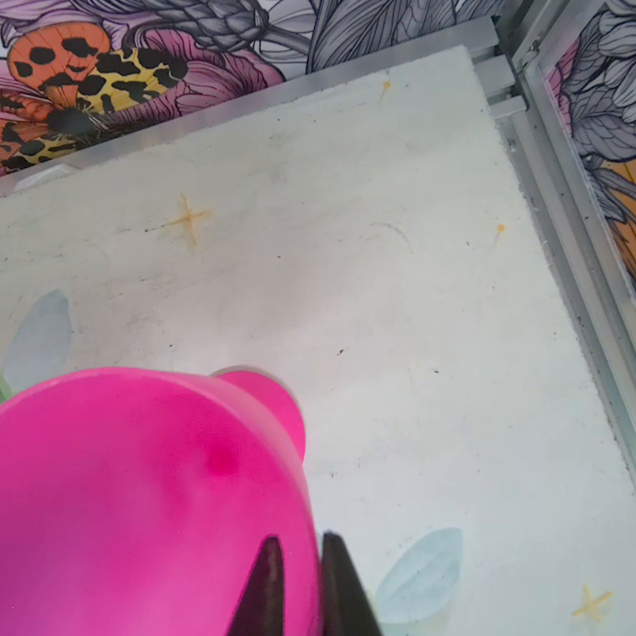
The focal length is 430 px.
up-down alignment to the fabric butterfly @ [90, 80], tool frame ... up 88 millimetres
